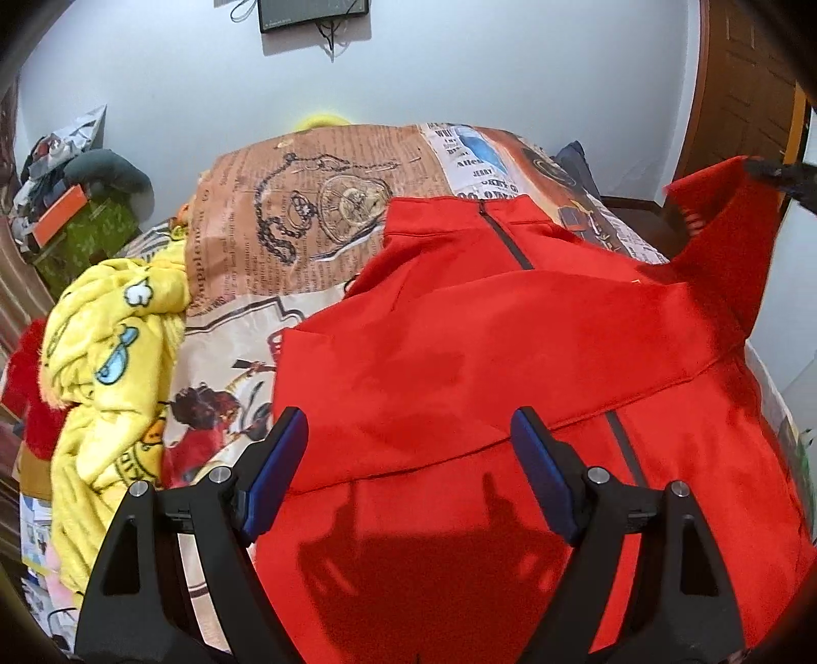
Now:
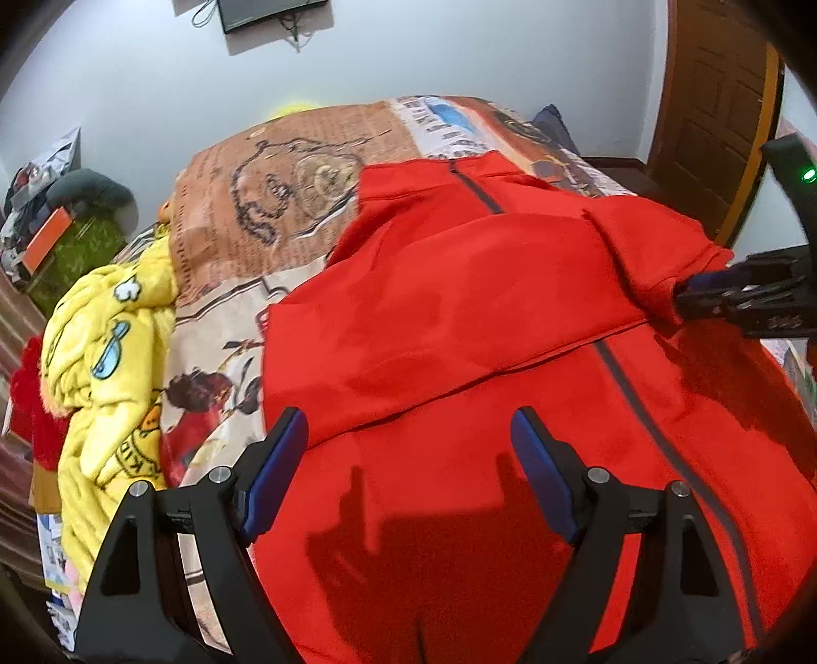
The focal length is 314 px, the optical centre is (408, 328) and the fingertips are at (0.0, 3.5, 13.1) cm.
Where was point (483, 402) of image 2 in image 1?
[495, 464]
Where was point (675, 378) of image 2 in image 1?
[677, 452]
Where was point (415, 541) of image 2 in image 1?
[410, 566]
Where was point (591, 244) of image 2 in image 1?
[614, 308]
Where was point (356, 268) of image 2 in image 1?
[376, 304]
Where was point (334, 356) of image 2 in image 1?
[347, 397]
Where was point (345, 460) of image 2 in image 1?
[347, 488]
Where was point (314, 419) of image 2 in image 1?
[324, 459]
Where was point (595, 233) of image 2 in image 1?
[618, 296]
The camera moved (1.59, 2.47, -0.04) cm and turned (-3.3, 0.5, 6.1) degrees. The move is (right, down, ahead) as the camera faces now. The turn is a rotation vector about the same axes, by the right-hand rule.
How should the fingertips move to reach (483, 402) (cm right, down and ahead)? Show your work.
In image 1: (495, 464)
Lens distortion: too large to triangulate
Estimated depth ≈ 18.7 cm
Right of the camera ≈ 4.6 cm
Down from the camera ≈ 4.5 cm
Offset = (right, down, depth) - fingertips = (4.6, 4.5, 18.7) - (0.0, 3.5, 13.1) = (4.6, 1.0, 5.6) cm
Between the fingers? no
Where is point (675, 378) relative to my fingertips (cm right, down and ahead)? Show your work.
In image 1: (677, 452)
Lens distortion: too large to triangulate
Estimated depth ≈ 16.1 cm
Right of the camera ≈ 19.1 cm
Down from the camera ≈ 3.5 cm
Offset = (right, down, depth) - fingertips = (19.1, 3.5, 16.1) - (0.0, 3.5, 13.1) = (19.1, 0.0, 3.0) cm
Between the fingers? no
